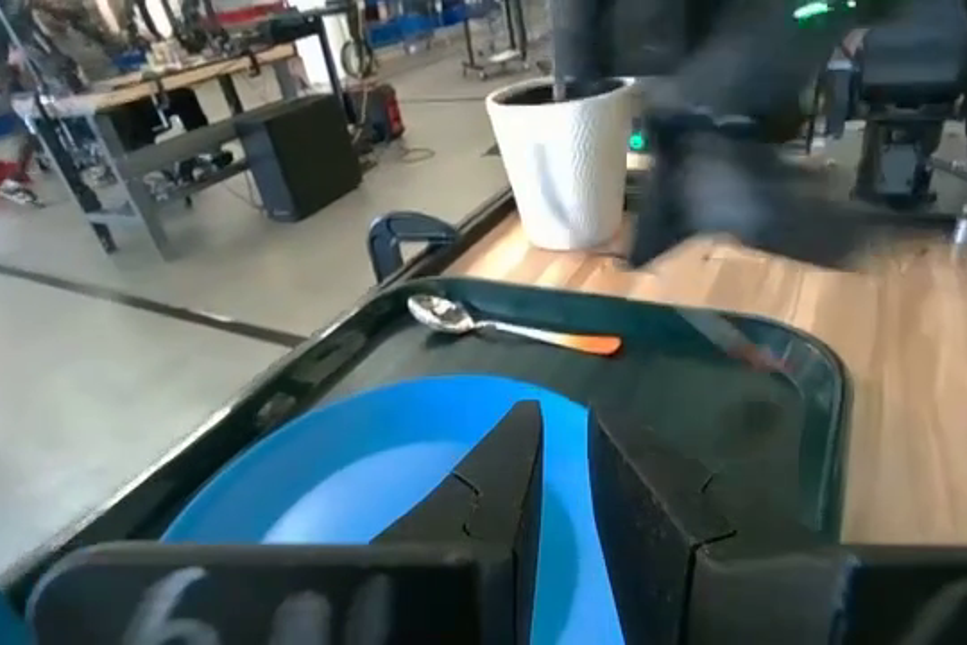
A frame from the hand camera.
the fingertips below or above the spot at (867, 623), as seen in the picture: above
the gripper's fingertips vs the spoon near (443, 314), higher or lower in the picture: lower
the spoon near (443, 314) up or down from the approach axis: down
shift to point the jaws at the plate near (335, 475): left by 11.6 cm, then down by 14.1 cm
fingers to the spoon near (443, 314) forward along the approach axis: 35.7 cm
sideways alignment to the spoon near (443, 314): left by 7.2 cm
